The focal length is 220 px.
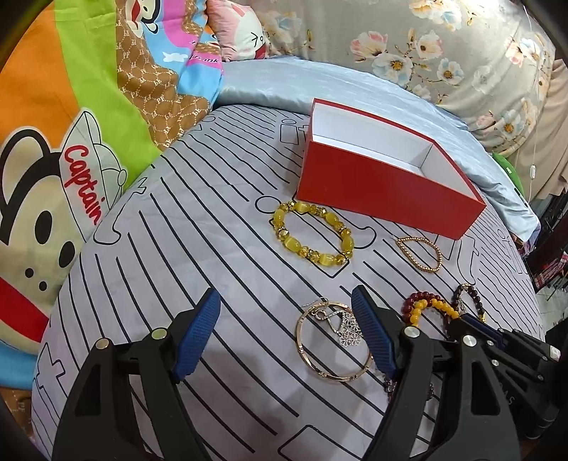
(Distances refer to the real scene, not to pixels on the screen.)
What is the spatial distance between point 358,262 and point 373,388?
107mm

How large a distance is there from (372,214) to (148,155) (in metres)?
0.293

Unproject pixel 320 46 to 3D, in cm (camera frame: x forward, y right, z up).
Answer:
(80.9, 18.3, 94.2)

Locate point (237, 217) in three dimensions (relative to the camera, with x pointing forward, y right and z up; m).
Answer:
(0.191, -0.041, 0.012)

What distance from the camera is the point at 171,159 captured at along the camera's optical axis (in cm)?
23.2

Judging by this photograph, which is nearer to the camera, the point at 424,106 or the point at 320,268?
the point at 320,268

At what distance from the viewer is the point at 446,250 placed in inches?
8.26

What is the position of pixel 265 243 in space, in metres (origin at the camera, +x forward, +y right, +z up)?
(0.178, -0.015, -0.010)

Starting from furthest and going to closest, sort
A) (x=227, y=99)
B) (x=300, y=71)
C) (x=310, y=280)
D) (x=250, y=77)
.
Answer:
1. (x=300, y=71)
2. (x=250, y=77)
3. (x=227, y=99)
4. (x=310, y=280)

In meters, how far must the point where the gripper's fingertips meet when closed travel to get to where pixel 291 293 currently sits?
0.027

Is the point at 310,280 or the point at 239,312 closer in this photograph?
the point at 239,312

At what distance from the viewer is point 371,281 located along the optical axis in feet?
0.561

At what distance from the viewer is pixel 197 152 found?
248 mm

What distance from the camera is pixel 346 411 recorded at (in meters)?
0.100

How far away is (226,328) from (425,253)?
20.7 cm

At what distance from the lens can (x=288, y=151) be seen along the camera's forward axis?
28.3cm

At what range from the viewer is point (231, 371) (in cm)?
11.1

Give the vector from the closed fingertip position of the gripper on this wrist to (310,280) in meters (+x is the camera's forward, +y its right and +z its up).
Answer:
(0.033, 0.020, -0.003)

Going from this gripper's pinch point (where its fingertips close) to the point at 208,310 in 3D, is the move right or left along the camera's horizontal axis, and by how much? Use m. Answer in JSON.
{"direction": "left", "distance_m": 0.036}

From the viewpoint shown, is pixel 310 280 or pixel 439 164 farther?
pixel 439 164

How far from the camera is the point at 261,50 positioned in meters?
0.770

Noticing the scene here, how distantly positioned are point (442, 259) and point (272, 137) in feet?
0.920

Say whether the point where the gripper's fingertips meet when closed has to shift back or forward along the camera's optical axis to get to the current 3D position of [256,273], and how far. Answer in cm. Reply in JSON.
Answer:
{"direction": "forward", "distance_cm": 2.9}

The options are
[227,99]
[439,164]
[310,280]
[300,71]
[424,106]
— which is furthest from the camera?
[424,106]

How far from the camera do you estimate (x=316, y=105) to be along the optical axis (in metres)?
0.300

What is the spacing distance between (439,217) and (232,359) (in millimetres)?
245

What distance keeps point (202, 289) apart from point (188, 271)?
0.061 ft
